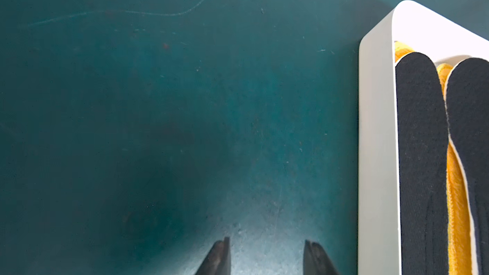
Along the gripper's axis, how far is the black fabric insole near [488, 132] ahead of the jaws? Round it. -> approx. 0.13 metres
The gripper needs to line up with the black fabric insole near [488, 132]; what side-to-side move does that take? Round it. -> 0.21 metres right
